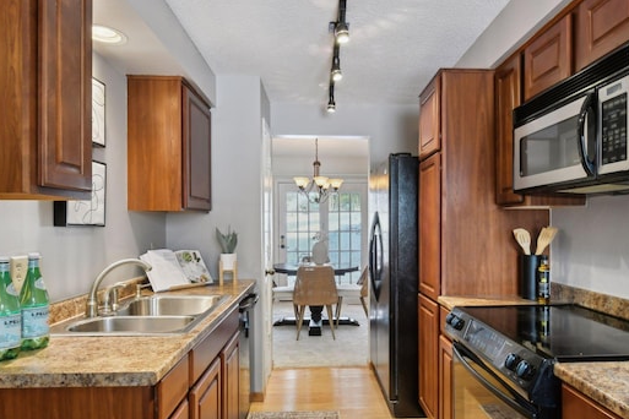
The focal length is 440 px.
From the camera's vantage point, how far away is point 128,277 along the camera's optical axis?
270 centimetres

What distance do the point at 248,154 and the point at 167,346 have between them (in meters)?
2.02

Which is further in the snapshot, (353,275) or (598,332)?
(353,275)

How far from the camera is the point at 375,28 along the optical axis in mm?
2543

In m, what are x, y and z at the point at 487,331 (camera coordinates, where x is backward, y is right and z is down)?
(-1.65, 0.67, 0.47)

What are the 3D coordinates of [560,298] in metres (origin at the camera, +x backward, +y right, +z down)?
(-2.22, 1.29, 0.46)

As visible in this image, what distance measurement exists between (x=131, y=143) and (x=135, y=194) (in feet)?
1.02

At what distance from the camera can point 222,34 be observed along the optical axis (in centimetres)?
266

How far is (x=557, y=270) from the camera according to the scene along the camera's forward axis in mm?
2295

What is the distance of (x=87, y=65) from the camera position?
1.54 metres

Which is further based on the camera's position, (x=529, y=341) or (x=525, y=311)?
(x=525, y=311)

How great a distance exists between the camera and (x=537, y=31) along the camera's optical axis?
199cm

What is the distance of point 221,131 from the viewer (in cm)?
335

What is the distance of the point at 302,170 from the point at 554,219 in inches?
194

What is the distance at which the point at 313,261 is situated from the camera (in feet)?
18.4

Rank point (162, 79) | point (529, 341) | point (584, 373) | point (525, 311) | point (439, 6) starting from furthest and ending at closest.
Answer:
1. point (162, 79)
2. point (439, 6)
3. point (525, 311)
4. point (529, 341)
5. point (584, 373)

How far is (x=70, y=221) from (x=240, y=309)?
110cm

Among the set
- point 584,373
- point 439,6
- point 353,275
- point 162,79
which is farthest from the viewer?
point 353,275

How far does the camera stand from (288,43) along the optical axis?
2.76 m

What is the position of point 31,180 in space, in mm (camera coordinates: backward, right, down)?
(-1262, -781, -79)

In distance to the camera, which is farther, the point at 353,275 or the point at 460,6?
the point at 353,275

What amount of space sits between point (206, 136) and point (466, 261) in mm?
1998

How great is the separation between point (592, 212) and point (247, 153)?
228 cm
